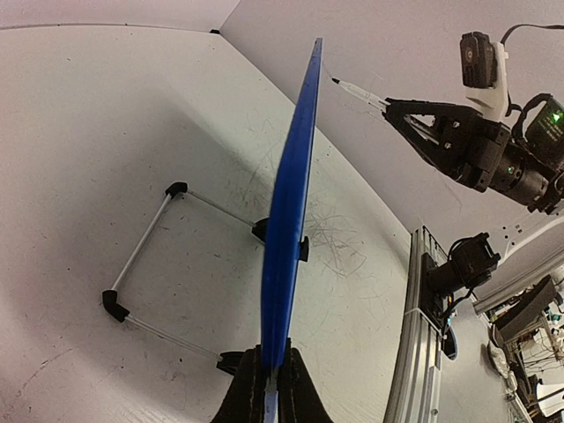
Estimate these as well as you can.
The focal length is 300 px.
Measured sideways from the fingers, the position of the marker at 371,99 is 8.6 cm right.
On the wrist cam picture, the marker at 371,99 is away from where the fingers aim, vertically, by 6.7 cm up.
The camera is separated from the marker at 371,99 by 25.0 cm.
